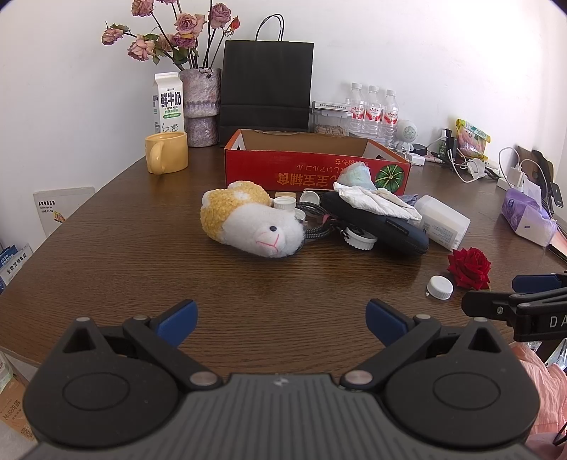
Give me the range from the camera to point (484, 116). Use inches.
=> 31.2 in
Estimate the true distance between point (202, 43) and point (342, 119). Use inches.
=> 19.7 in
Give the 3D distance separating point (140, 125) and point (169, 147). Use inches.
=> 16.7 in
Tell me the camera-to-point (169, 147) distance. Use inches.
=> 19.0 in
